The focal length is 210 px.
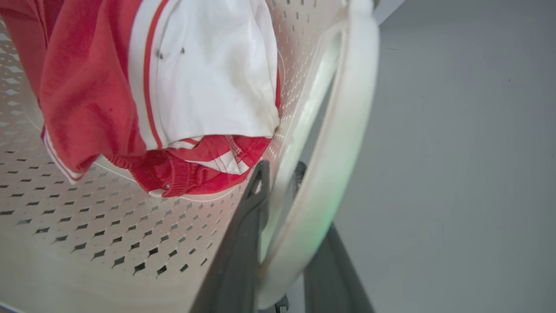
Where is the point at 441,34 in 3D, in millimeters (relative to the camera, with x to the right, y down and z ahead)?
(359, -260, 449)

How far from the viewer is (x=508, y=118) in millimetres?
465

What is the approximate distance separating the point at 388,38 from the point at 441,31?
0.128 meters

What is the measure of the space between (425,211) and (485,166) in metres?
0.172

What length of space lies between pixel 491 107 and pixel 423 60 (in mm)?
193

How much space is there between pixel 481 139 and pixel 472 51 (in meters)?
0.197

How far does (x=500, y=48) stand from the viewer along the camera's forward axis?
0.459m

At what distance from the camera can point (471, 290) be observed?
0.378 metres

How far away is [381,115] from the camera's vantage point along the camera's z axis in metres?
0.443

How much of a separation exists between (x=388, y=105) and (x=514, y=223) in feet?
1.032

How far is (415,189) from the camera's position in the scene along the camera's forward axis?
1.449 ft

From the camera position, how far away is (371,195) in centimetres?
43.3

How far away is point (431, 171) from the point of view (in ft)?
1.473

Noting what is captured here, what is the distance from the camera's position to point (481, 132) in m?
0.458

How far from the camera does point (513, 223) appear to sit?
0.369 m

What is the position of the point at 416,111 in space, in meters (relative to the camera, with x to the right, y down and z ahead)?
(0.297, -0.090, 0.449)

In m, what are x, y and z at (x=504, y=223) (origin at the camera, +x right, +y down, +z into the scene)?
(0.412, 0.124, 0.364)

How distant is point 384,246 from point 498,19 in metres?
0.574
